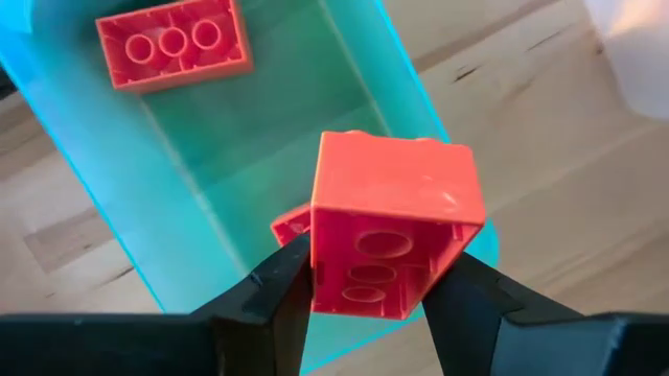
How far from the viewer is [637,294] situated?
19.8 centimetres

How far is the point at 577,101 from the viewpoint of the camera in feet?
0.600

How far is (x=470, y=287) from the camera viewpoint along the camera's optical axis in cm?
7.0

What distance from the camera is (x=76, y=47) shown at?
0.158 metres

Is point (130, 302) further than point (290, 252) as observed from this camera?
Yes

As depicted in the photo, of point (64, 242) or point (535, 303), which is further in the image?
point (64, 242)

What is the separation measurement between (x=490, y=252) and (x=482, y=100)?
0.303ft

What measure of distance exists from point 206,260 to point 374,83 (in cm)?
13.6

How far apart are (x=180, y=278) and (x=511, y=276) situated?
0.592ft

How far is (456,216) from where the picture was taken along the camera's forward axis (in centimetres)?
6.3

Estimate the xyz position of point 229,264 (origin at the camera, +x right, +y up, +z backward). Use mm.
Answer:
(-61, -42, -194)

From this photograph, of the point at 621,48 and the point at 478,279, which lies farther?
the point at 621,48

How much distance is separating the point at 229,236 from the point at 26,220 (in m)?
0.116

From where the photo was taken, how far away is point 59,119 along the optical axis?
124 mm

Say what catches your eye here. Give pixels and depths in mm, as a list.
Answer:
- red-orange block [392,226]: 67 mm
- teal bin [261,124]: 184 mm

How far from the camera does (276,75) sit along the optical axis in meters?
0.180

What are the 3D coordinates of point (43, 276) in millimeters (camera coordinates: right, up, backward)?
(-171, -50, -196)

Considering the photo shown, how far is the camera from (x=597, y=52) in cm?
17.9
